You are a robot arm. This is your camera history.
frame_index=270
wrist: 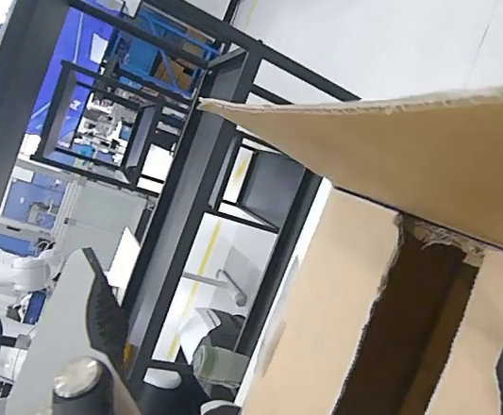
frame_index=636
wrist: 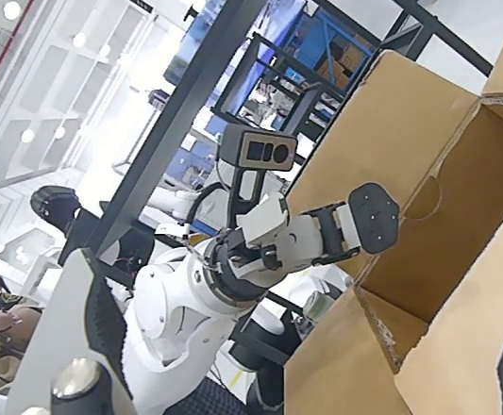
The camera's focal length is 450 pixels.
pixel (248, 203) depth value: 43.5 cm
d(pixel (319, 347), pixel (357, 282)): 7.5 cm
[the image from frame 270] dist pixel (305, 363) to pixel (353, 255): 8.1 cm
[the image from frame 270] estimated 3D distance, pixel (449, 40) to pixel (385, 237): 150.4 cm
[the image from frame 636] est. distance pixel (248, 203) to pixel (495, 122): 25.4 cm
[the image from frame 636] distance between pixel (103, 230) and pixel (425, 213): 66.1 cm
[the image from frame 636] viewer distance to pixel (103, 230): 92.9 cm
